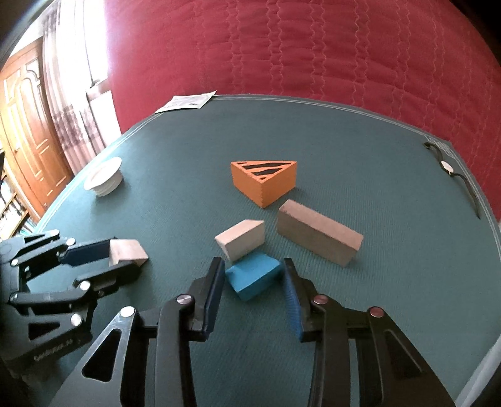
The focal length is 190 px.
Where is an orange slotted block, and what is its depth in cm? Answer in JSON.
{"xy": [263, 181], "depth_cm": 14.6}
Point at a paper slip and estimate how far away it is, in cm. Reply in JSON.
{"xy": [192, 100], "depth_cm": 40.8}
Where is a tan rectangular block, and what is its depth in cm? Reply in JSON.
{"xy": [329, 239], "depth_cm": 11.5}
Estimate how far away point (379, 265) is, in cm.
12.2
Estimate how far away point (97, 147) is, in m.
1.373
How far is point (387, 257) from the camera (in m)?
0.125
